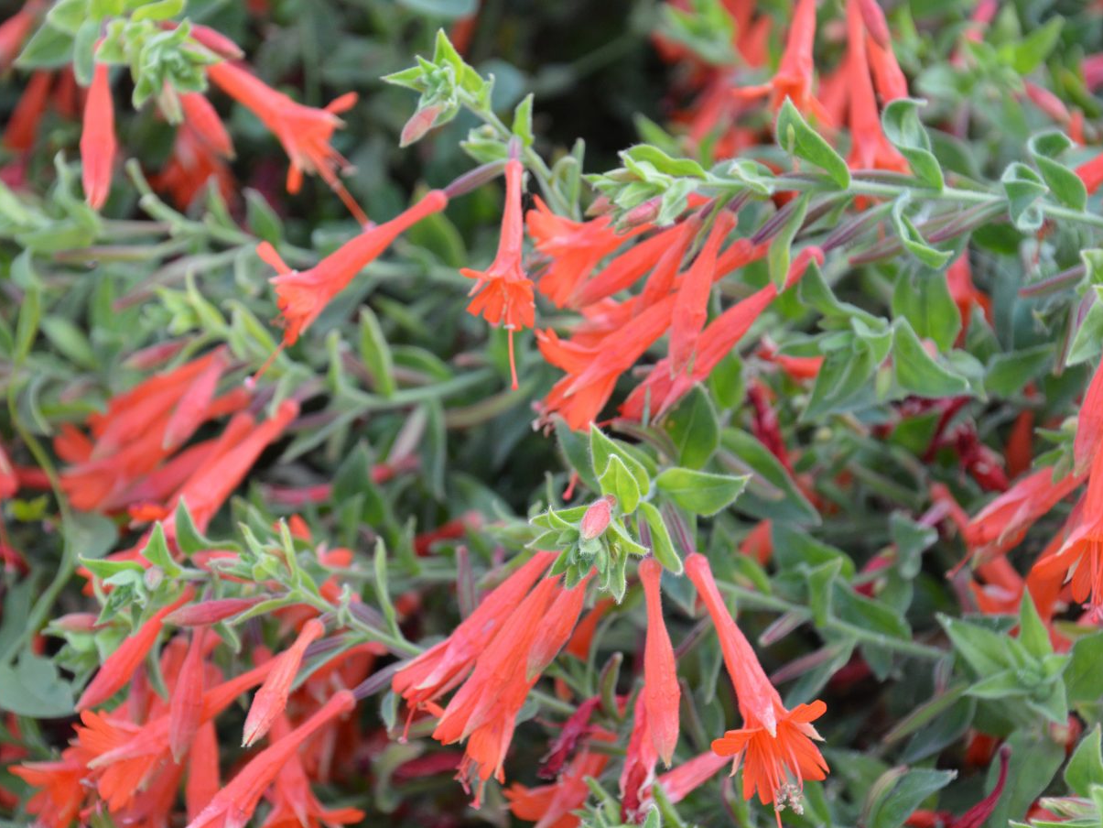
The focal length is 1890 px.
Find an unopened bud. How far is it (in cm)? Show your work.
Location: (209, 612)
Edge pixels: (167, 620), (258, 602)
Span in the image = √((258 − 167)² + (620 − 602)²) = 93 px
Real span ≈ 1.3 cm
Depth = focal length × real span ÷ span in the image = 1890 × 1.3 ÷ 93 = 26.4 cm
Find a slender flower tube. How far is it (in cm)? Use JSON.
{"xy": [762, 713], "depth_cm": 24.9}
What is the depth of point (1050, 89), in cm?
36.5
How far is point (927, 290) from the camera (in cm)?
30.0
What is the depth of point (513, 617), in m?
0.262
